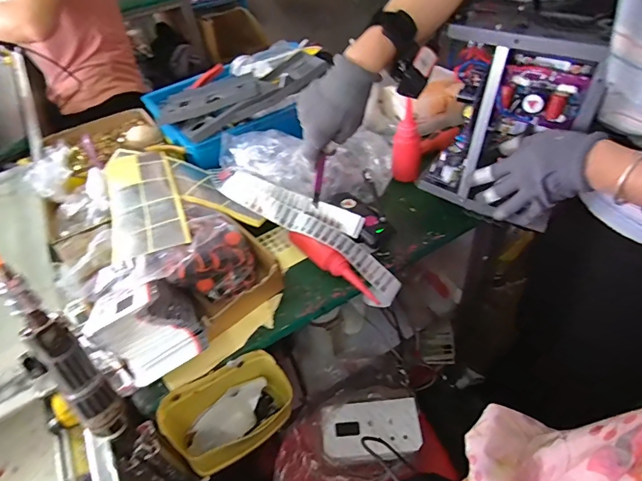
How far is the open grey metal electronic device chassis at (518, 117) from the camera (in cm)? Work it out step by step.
Edge pixels: (524, 33), (487, 217)
Real size ≈ 24.1 cm
Size in the image = √((524 − 487)² + (217 − 33)²) = 188 px
Focal length ≈ 420 px
Distance = focal length × real size ÷ size in the image = 420 × 24.1 ÷ 188 = 53.8 cm
